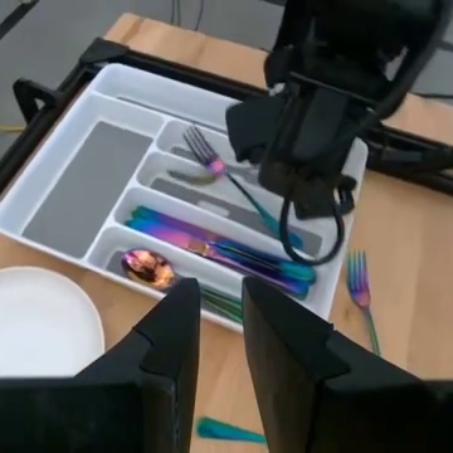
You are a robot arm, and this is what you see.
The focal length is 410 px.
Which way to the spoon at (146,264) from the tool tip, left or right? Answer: I'd say left.
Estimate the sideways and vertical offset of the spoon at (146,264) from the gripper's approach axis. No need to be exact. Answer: Go 0.06 m left and 0.14 m down.
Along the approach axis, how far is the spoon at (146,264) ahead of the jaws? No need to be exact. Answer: 0.33 m along the approach axis.
